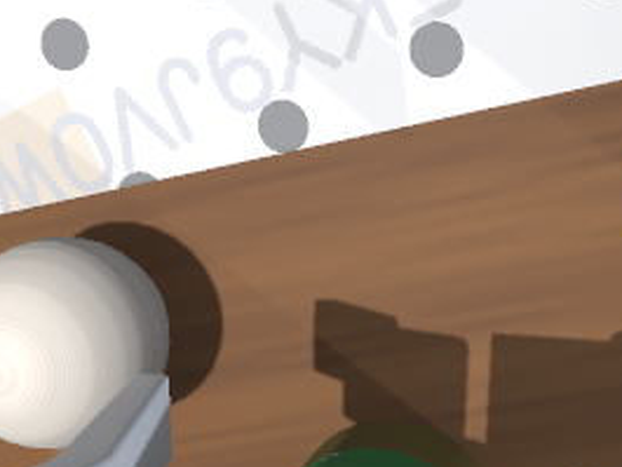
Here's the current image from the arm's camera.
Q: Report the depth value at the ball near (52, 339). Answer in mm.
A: ~184 mm
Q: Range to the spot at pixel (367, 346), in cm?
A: ~20.6 cm
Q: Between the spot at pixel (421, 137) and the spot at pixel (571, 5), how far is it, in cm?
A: ~3.8 cm
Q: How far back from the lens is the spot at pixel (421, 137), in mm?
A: ~194 mm
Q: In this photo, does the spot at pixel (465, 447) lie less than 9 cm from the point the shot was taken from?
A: No
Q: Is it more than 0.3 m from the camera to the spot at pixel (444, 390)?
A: No
